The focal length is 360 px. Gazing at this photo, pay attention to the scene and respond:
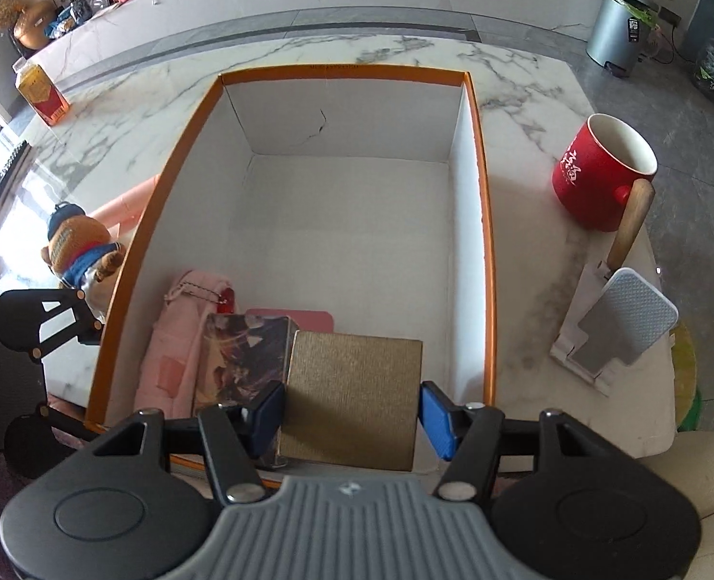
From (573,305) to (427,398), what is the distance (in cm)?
23.8

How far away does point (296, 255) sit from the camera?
31.8 cm

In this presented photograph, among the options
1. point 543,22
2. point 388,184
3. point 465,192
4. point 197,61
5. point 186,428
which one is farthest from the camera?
point 543,22

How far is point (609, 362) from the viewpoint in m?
0.235

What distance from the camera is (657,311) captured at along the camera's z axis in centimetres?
18.9

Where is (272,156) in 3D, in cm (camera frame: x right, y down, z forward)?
(-9.1, -14.6, 36.5)

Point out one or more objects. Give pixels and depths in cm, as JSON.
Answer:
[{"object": "brown box", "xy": [352, 386], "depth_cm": 12.6}, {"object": "glossy printed book", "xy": [244, 358], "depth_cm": 20.3}, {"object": "soft pink cloth pouch", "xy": [179, 340], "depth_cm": 20.5}, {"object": "orange box", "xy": [484, 210], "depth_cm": 19.6}, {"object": "glossy red ceramic mug", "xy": [599, 182], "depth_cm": 26.0}]

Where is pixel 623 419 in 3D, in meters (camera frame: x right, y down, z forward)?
(0.241, 0.114, 0.243)

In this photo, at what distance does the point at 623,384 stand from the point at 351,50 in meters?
0.552

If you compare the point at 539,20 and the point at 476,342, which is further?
the point at 539,20

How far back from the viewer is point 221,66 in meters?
0.469

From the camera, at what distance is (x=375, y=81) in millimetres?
268

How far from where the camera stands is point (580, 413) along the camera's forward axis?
0.820 ft

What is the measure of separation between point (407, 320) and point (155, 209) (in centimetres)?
21.1

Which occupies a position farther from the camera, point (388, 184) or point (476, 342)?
point (388, 184)

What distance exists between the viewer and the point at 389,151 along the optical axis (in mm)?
346

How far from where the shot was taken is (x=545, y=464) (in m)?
0.060

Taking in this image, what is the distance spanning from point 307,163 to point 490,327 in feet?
0.886
